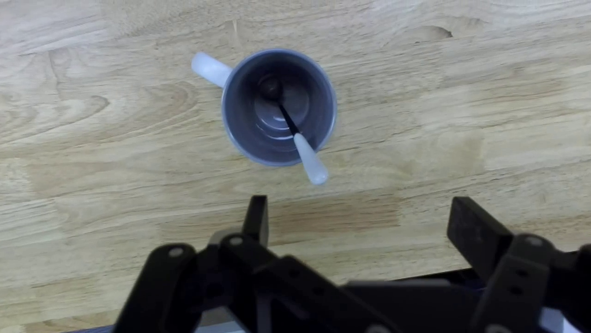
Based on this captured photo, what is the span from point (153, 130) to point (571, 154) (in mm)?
477

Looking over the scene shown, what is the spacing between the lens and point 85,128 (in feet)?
1.211

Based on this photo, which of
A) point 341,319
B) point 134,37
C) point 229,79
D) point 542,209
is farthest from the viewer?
point 542,209

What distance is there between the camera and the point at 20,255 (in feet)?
1.317

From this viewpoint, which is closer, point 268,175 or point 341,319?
point 341,319

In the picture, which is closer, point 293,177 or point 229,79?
point 229,79

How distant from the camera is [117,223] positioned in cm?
39.6

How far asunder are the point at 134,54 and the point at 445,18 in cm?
32.7

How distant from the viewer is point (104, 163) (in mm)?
379

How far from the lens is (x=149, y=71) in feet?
1.172

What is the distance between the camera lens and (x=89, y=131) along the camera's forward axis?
0.370m

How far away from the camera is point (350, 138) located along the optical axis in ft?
1.248

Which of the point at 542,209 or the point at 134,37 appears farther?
the point at 542,209

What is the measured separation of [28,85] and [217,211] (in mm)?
237

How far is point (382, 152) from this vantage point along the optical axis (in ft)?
1.265

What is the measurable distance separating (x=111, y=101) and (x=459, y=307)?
1.251 feet

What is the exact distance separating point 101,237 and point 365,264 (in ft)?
1.042

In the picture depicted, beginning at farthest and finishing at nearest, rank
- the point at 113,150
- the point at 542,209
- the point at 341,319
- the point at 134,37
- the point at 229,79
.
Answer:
the point at 542,209
the point at 113,150
the point at 134,37
the point at 229,79
the point at 341,319

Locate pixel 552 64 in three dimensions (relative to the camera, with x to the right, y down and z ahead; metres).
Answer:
(0.278, -0.113, 0.368)

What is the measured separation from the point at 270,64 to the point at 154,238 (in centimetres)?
25.5

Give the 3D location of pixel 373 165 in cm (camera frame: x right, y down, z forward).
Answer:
(8.8, -0.4, 38.9)

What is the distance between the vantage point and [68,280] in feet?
1.348

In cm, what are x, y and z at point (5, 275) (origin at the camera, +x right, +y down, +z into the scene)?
(-35.0, 12.9, 40.7)
